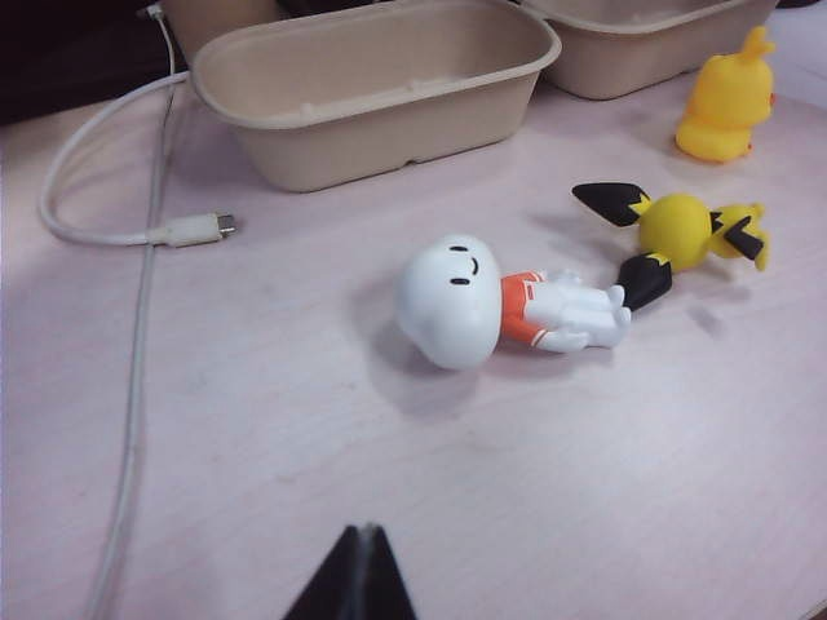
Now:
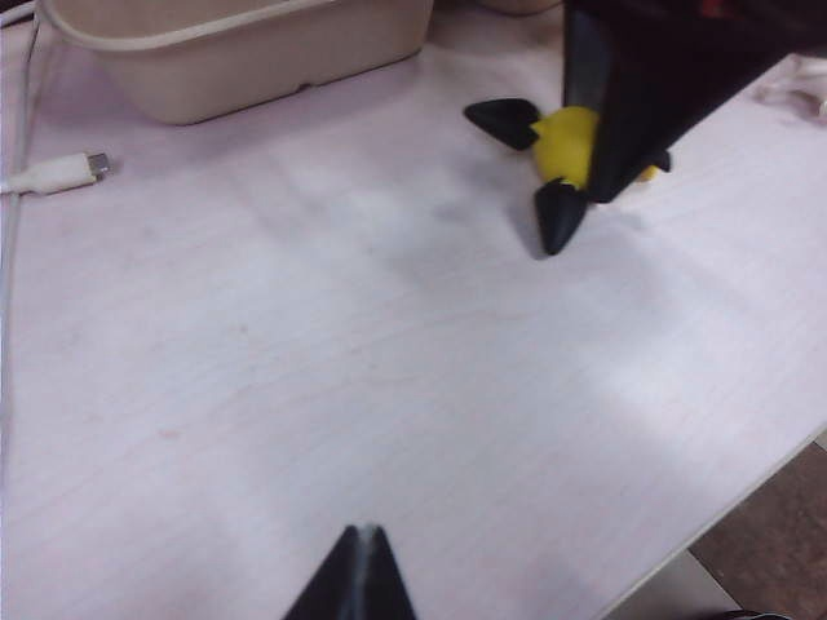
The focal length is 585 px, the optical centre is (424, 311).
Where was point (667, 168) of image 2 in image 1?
[758, 261]
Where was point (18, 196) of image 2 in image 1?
[152, 248]
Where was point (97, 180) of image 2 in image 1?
[223, 237]
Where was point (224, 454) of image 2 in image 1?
[334, 504]
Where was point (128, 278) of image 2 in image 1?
[250, 330]
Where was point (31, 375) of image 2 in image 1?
[163, 413]
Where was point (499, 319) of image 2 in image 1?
[593, 397]
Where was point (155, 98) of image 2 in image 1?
[281, 169]
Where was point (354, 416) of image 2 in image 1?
[454, 479]
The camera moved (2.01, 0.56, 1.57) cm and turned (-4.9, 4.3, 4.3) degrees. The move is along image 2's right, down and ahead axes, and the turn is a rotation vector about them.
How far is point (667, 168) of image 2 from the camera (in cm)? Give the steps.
Match in image 1: (758, 261)
Lens distortion: small
Without the rotation = (758, 261) rotated by (4.9, -4.3, -4.3) degrees = (699, 190)
Disparity in x = 699 - 667 = 32 px
Pixels from centre = 699 - 424 = 275 px
Depth = (focal length * move right - pixels from centre * move ahead) / disparity = (585 * 2.01 - 275 * 1.57) / 32 = (1175.85 - 431.75) / 32 = 744.1 / 32 = 23.3 cm
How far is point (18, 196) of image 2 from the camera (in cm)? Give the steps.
Match in image 1: (152, 248)
Lens distortion: small
Without the rotation = (152, 248) rotated by (4.9, -4.3, -4.3) degrees = (87, 217)
Disparity in x = 87 - 18 = 69 px
Pixels from centre = 87 - 424 = -337 px
Depth = (focal length * move right - pixels from centre * move ahead) / disparity = (585 * 2.01 - (-337) * 1.57) / 69 = (1175.85 - (-529.09)) / 69 = 1704.94 / 69 = 24.7 cm
